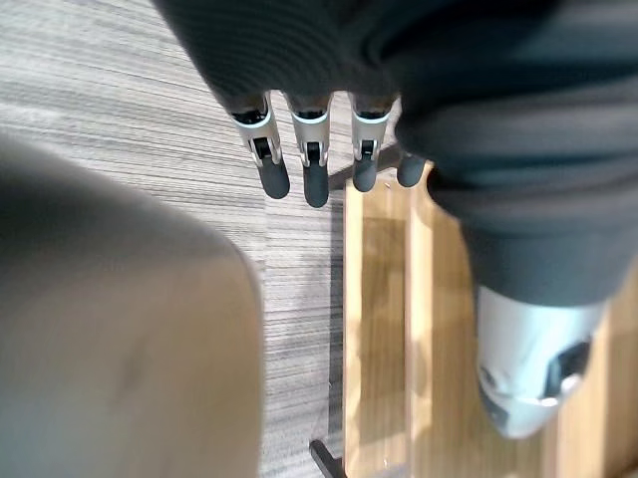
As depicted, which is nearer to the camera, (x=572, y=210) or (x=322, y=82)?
(x=572, y=210)

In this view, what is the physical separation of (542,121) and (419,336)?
0.363 metres

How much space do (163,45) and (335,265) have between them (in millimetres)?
496

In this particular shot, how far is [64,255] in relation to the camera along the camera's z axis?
11.4 cm

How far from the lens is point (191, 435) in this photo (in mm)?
116

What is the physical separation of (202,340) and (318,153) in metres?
0.103

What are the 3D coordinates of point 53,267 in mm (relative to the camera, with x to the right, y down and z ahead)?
(-99, 7, 109)

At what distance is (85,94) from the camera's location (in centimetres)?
45.6

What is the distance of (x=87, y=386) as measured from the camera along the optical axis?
0.325 feet

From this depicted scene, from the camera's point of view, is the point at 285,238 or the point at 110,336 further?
the point at 285,238

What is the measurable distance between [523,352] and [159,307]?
13.6 centimetres

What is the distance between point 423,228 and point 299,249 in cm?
29.1

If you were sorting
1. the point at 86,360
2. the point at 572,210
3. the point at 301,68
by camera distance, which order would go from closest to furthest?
the point at 572,210 → the point at 301,68 → the point at 86,360

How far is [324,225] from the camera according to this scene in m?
0.635

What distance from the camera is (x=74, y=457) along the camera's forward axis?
94mm

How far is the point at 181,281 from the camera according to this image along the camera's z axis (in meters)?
0.152

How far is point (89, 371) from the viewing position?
101mm

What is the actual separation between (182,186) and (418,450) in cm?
52.3

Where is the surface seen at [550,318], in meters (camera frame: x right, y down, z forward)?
(0.043, 0.014, 0.058)

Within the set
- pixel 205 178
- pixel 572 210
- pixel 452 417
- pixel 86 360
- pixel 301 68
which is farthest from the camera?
pixel 205 178

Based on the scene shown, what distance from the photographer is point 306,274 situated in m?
0.614

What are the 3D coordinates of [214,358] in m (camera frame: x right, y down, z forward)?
(-0.050, 0.049, 0.135)

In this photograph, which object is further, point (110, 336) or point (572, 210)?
point (110, 336)
